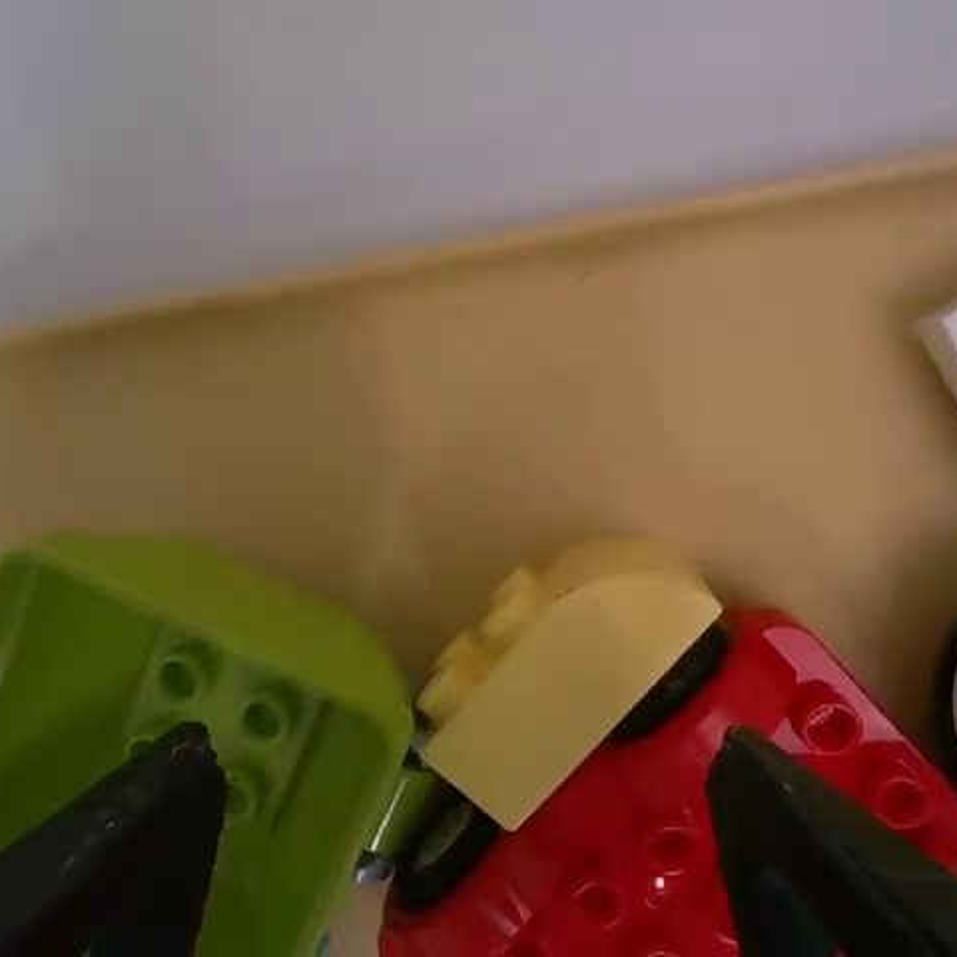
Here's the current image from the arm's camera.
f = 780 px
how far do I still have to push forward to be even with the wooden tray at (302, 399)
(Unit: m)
around 0.07 metres
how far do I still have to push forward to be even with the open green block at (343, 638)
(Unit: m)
around 0.03 metres
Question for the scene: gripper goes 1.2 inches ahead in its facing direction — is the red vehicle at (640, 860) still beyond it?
no
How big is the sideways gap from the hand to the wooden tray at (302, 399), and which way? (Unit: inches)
left 1 inch
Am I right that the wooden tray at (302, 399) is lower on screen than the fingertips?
no
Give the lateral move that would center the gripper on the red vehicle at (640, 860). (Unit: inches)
right 1 inch
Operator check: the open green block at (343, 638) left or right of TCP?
left
